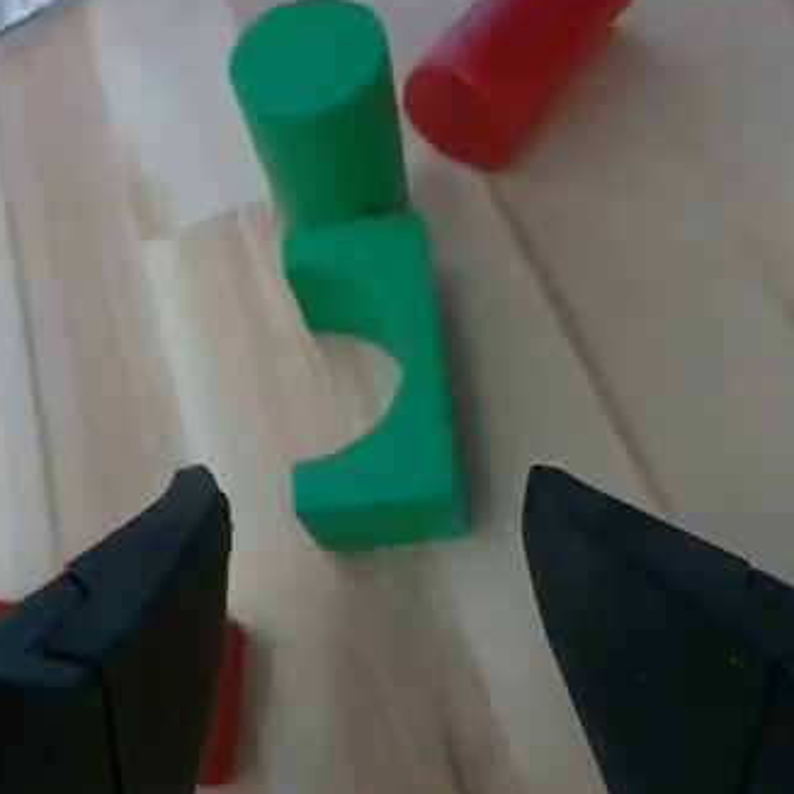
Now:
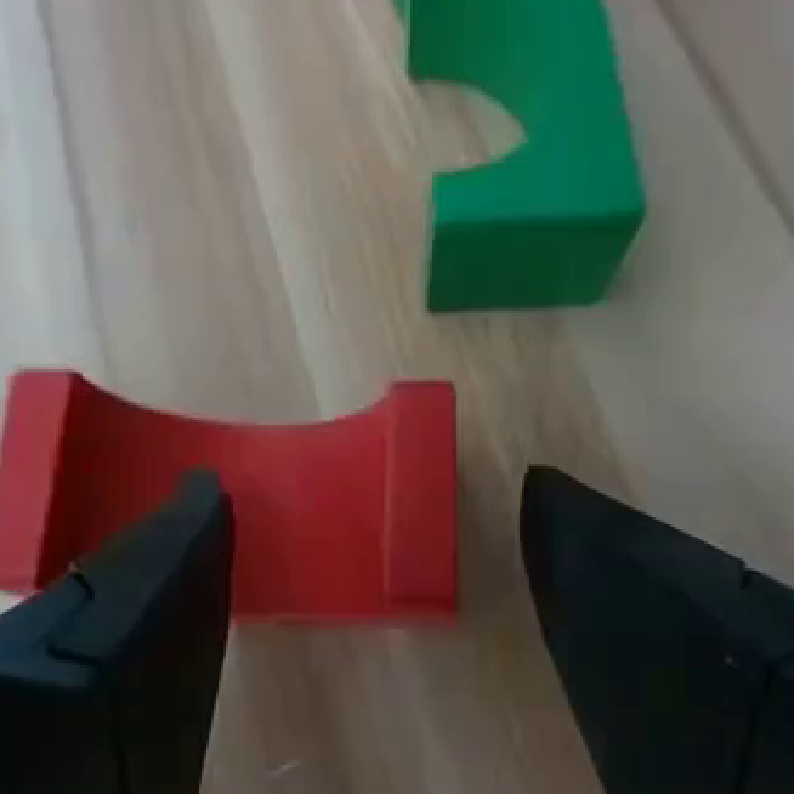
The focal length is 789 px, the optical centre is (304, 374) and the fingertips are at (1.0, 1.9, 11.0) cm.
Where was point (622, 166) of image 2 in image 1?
[444, 456]
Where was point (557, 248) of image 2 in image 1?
[403, 513]
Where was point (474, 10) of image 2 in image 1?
[344, 298]
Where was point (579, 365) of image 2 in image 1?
[447, 590]
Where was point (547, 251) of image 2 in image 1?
[396, 514]
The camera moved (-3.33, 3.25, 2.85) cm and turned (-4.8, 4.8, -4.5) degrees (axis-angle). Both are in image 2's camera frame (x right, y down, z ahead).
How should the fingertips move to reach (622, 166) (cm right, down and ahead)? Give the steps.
Same point in image 1: (444, 456)
Lens distortion: small
With the camera's turn undone = (444, 456) rotated by (4.8, -4.8, 4.5) degrees = (372, 397)
Shift in x = 372 - 622 = -250 px
Pixels from centre = 372 - 304 = 68 px
Depth = (focal length × move right - pixels from centre × move ahead) / shift = (789 × (-3.33) - 68 × 2.85) / (-250) = (-2627.37 - 193.8) / (-250) = -2821.17 / (-250) = 11.3 cm
Right of the camera = (x - centre x) × depth / focal length = (622 - 304) × 11.3 / 789 = 4.6 cm
Down from the camera = (y - centre y) × depth / focal length = (166 - 374) × 11.3 / 789 = -3.0 cm
Offset = (right, down, depth) - fingertips = (4.6, -3.0, 11.3) - (1.0, 1.9, 11.0) = (3.6, -4.9, 0.3) cm
If I closed now, would that point be between the fingertips? no
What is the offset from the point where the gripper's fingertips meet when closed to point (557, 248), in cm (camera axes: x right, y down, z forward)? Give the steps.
Same point in image 1: (403, 513)
Lens distortion: small
With the camera's turn undone = (403, 513) rotated by (4.8, -4.8, 4.5) degrees = (327, 450)
Shift in x = 327 - 557 = -230 px
Pixels from centre = 327 - 304 = 23 px
Depth = (focal length × move right - pixels from centre × move ahead) / shift = (789 × (-3.33) - 23 × 2.85) / (-230) = (-2627.37 - 65.55) / (-230) = -2692.92 / (-230) = 11.7 cm
Right of the camera = (x - centre x) × depth / focal length = (557 - 304) × 11.7 / 789 = 3.8 cm
Down from the camera = (y - centre y) × depth / focal length = (248 - 374) × 11.7 / 789 = -1.9 cm
Offset = (right, down, depth) - fingertips = (3.8, -1.9, 11.7) - (1.0, 1.9, 11.0) = (2.8, -3.8, 0.7) cm
If I closed now, would that point be between the fingertips? no
